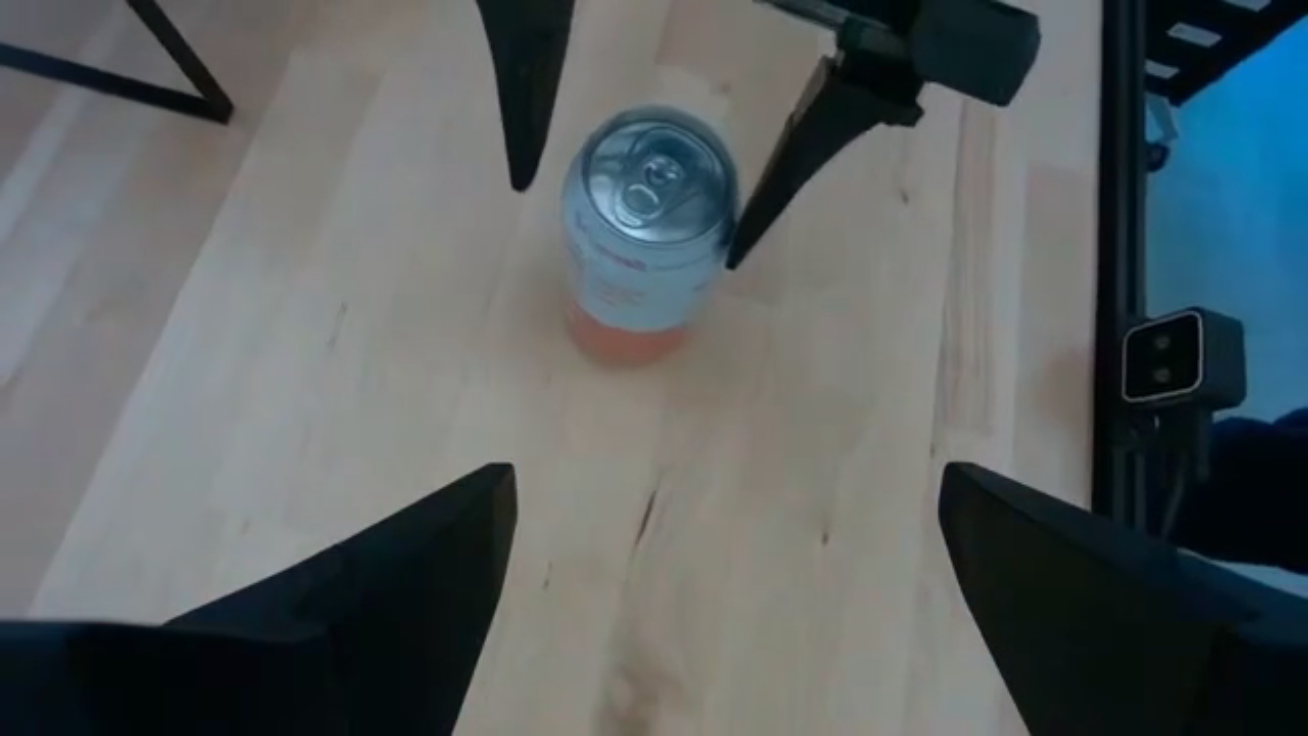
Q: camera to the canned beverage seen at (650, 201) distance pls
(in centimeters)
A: Its depth is about 22.5cm.
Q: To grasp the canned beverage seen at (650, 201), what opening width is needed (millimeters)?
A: My estimate is 56mm.
